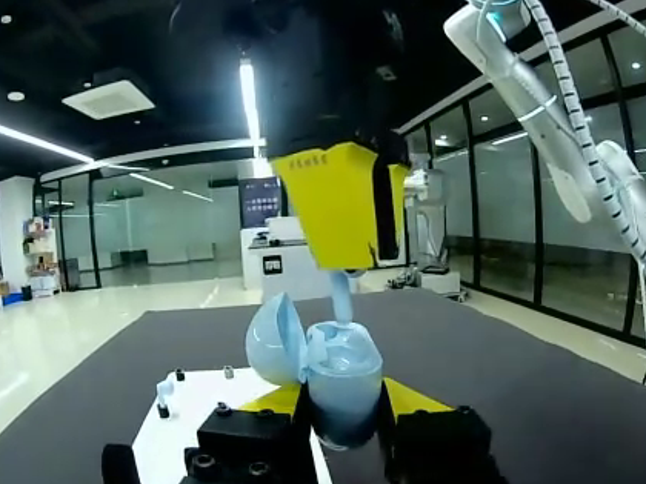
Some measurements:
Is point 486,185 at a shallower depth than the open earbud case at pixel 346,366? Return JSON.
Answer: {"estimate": false}
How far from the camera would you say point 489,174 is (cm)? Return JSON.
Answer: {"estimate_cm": 297.8}
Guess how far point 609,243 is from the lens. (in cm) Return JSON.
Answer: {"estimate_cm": 158.9}
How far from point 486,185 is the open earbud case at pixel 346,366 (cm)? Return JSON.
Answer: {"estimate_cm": 345.7}
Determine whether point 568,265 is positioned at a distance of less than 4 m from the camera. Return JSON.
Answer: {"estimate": true}
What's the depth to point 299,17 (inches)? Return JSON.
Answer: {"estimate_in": 3.3}
